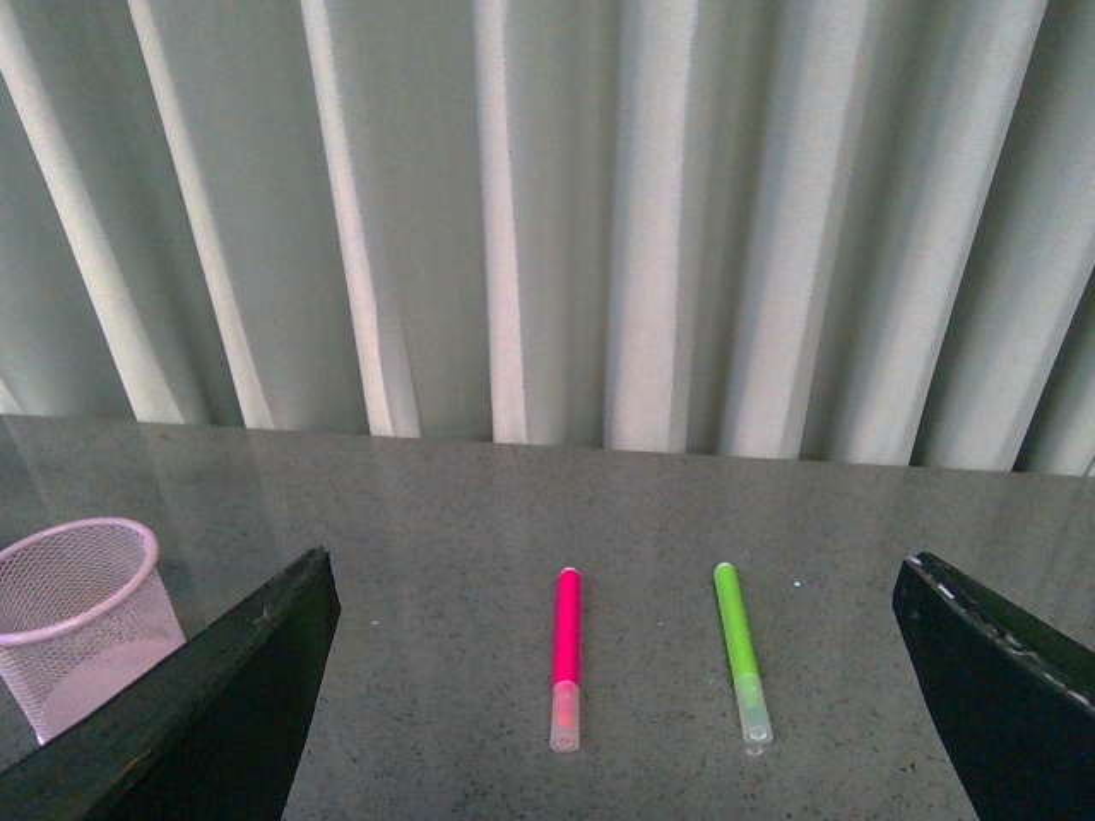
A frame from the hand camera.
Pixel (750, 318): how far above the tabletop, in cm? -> 12.9 cm
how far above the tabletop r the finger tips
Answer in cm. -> 27.0 cm
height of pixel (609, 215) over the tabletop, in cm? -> 21.0 cm
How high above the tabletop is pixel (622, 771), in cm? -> 0.0 cm
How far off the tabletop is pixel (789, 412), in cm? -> 4.6 cm
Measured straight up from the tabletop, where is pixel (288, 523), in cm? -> 0.0 cm
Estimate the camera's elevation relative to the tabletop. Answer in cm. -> 33.8 cm
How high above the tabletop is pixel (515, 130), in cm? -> 28.3 cm
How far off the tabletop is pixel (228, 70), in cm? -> 32.4 cm
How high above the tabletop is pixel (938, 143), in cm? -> 27.6 cm
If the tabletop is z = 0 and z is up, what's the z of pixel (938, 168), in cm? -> 25.9 cm
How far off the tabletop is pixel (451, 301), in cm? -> 12.9 cm
